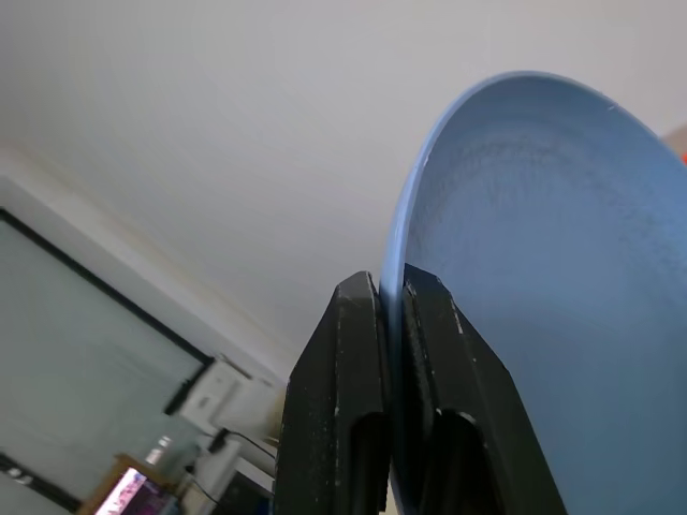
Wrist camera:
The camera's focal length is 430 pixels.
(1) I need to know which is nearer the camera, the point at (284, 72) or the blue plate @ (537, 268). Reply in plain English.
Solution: Weighing the point at (284, 72) against the blue plate @ (537, 268) for camera distance, the nearer is the blue plate @ (537, 268).
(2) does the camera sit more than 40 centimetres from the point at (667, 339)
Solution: no
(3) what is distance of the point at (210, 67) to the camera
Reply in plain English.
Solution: From the viewpoint of this photo, the point at (210, 67) is 79.7 centimetres away.
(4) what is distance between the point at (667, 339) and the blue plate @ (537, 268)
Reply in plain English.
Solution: The blue plate @ (537, 268) lies at a distance from the point at (667, 339) of about 7.6 centimetres.
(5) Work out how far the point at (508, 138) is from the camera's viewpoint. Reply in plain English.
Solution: The z-distance from the camera to the point at (508, 138) is 14.6 centimetres.
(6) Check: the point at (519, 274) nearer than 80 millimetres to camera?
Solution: no
